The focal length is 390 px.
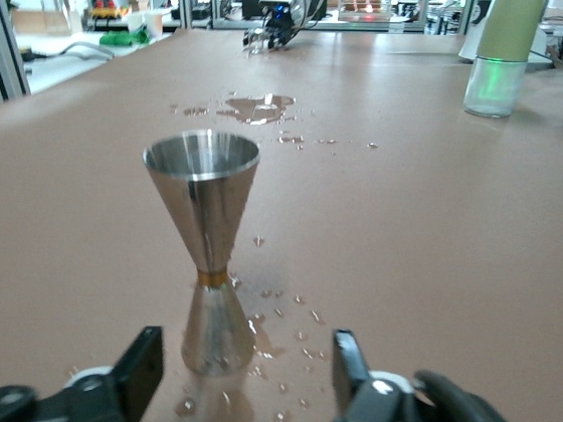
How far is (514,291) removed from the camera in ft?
0.866

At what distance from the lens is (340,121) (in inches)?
22.94

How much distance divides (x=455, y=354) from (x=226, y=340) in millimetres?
127

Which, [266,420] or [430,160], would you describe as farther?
[430,160]

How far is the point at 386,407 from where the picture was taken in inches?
4.07

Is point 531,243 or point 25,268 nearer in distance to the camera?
point 25,268

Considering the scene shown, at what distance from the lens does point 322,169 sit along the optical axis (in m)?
0.431

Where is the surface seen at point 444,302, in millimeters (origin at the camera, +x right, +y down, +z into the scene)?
(105, 59, 254)

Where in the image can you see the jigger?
(206, 251)

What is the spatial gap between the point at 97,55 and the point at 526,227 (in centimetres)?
116.7

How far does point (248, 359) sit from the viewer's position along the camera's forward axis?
0.212 metres

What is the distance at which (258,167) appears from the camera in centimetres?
43.1

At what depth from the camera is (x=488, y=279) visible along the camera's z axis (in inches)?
10.81

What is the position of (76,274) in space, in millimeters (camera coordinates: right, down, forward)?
(-143, 45, 267)

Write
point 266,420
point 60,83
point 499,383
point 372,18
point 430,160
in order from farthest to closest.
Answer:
point 372,18, point 60,83, point 430,160, point 499,383, point 266,420

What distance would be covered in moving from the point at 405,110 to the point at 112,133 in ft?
1.488

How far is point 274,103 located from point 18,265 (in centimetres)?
48.0

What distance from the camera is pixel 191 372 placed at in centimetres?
20.3
